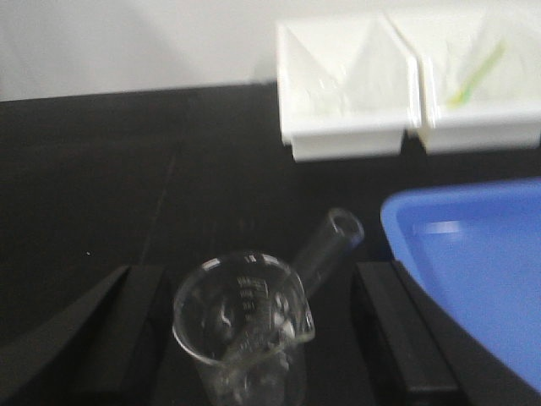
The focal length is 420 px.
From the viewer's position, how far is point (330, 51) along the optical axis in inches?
24.54

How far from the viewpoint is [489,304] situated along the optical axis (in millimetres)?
328

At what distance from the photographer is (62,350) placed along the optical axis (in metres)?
0.071

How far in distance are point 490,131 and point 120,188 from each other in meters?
0.436

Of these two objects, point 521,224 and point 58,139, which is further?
point 58,139

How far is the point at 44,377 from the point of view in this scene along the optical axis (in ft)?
0.214

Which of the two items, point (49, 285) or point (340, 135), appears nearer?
point (49, 285)

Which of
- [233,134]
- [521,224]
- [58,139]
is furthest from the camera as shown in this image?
[58,139]

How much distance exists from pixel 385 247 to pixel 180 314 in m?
0.221

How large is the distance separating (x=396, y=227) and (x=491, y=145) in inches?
8.47

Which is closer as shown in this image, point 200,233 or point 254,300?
point 254,300

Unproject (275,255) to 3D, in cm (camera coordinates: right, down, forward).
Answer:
(1.2, 6.7, 39.1)

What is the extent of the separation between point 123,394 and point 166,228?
1.226 ft

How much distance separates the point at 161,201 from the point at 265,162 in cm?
13.4

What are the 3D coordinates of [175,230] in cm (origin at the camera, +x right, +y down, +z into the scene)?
(-9.0, 4.7, 43.4)

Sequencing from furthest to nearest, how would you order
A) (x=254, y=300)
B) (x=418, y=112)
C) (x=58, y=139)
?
(x=58, y=139), (x=418, y=112), (x=254, y=300)

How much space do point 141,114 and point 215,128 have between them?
0.467 feet

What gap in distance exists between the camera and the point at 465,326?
312mm

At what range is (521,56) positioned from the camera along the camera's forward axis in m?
0.491

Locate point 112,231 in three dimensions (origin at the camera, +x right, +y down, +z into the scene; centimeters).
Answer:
(-16.0, 4.9, 44.5)

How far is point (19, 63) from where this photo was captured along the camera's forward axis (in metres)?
0.717

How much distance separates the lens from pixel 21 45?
0.699m

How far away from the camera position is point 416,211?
385mm
